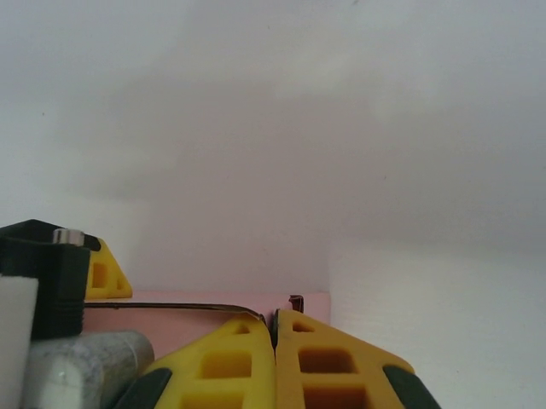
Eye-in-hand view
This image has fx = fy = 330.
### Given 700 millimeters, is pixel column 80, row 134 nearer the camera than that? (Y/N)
Y

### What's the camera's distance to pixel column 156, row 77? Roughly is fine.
around 276 millimeters

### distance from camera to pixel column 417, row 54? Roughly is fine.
around 225 millimeters

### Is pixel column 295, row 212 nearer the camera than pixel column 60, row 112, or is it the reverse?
pixel column 295, row 212

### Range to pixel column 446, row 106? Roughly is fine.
around 213 millimeters

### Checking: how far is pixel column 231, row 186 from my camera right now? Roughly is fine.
around 238 millimeters

